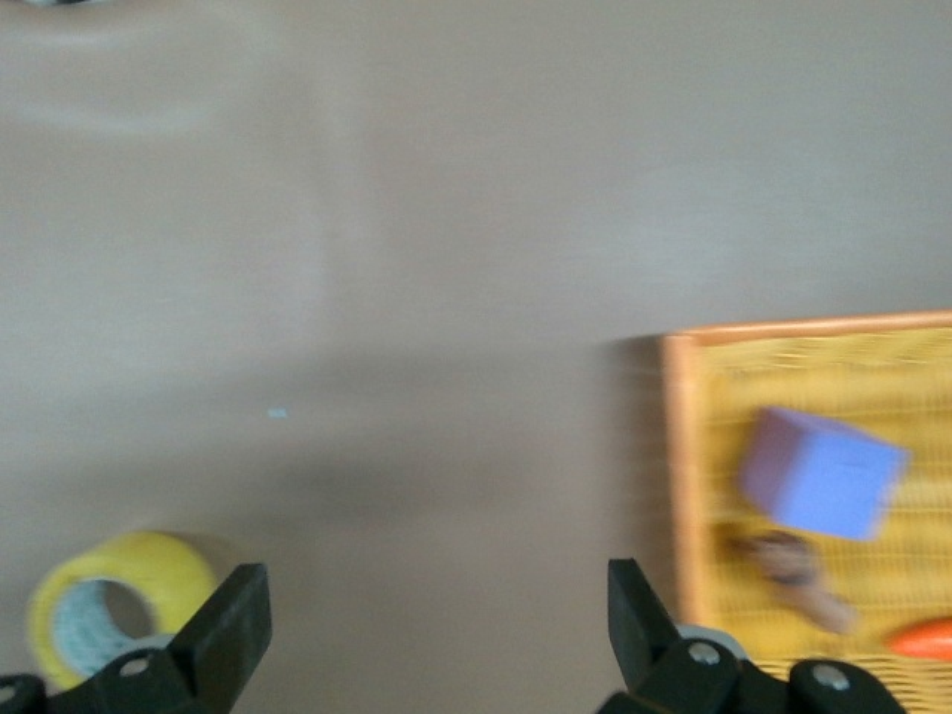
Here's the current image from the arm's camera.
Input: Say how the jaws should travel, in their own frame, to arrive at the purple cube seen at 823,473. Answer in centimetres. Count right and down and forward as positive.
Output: [21.7, 2.9, 17.2]
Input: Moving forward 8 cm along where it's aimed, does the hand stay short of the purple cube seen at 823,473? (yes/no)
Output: yes
